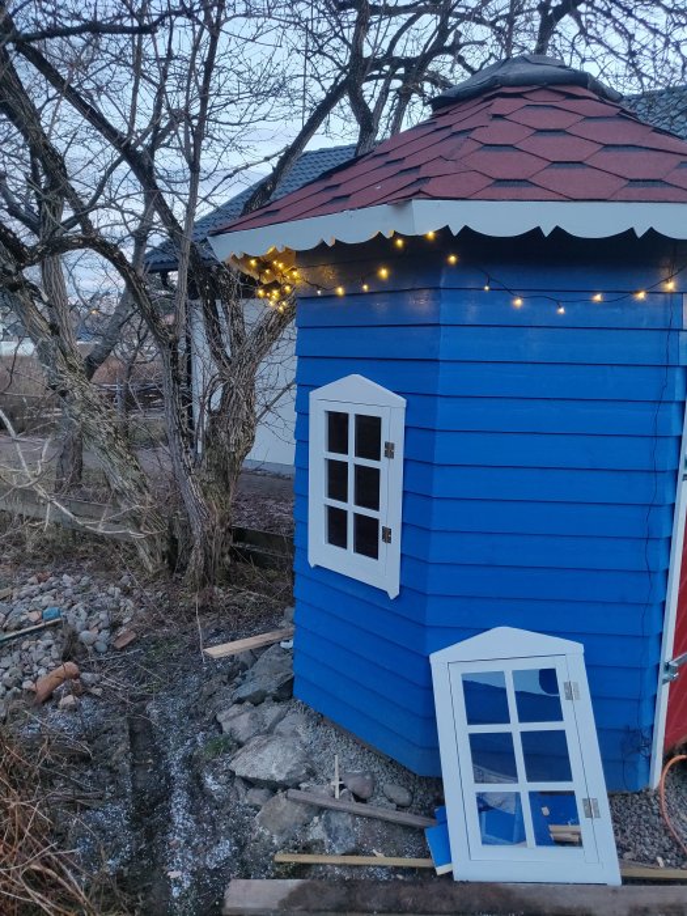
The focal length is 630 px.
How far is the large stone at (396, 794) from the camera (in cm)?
319.7
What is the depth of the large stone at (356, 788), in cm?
323.6
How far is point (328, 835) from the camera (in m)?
3.004
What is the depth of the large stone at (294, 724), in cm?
377.1
